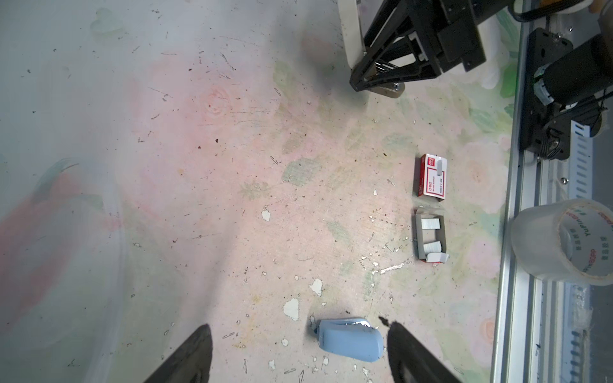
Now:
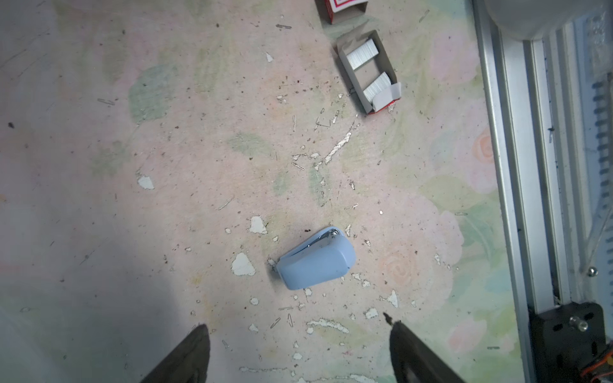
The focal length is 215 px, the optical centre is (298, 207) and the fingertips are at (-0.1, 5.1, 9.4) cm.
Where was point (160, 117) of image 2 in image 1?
[297, 185]
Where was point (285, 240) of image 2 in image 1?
[329, 309]
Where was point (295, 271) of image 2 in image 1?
[337, 337]
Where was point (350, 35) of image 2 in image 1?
[427, 209]
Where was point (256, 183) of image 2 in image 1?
[331, 258]
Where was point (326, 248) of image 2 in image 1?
[368, 334]
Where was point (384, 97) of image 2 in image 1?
[435, 256]
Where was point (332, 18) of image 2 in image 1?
[420, 195]
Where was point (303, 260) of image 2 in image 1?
[345, 332]
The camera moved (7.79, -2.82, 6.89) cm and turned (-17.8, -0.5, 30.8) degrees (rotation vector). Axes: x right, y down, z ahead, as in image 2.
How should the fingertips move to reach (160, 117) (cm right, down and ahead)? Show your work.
Match in image 1: (297, 185)
Lens distortion: small
With the camera's turn undone = (297, 185) rotated by (17.8, 0.5, -30.8) degrees = (268, 120)
Shift in x = 268 - 160 = 108 px
Pixels from centre = 268 - 298 = -30 px
Depth = (focal length × move right - pixels from centre × move ahead) / shift = (215 × 7.79 - (-30) × 6.89) / 108 = (1674.85 - (-206.7)) / 108 = 1881.55 / 108 = 17.4 cm
Right of the camera ≈ -11.2 cm
Down from the camera ≈ -6.9 cm
Offset = (right, down, depth) - fingertips = (-11.2, -6.9, 17.4) - (-0.1, 5.1, 9.4) = (-11.1, -12.0, 8.0) cm
Between the fingers? no
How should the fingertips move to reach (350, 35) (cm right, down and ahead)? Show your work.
Match in image 1: (427, 209)
Lens distortion: small
With the camera's turn undone = (427, 209) rotated by (17.8, 0.5, -30.8) degrees = (405, 67)
Shift in x = 405 - 350 = 55 px
Pixels from centre = 405 - 298 = 107 px
Depth = (focal length × move right - pixels from centre × move ahead) / shift = (215 × 7.79 - 107 × 6.89) / 55 = (1674.85 - 737.23) / 55 = 937.62 / 55 = 17.0 cm
Right of the camera ≈ 4.1 cm
Down from the camera ≈ -12.8 cm
Offset = (right, down, depth) - fingertips = (4.1, -12.8, 17.0) - (-0.1, 5.1, 9.4) = (4.2, -17.9, 7.6) cm
Between the fingers? no
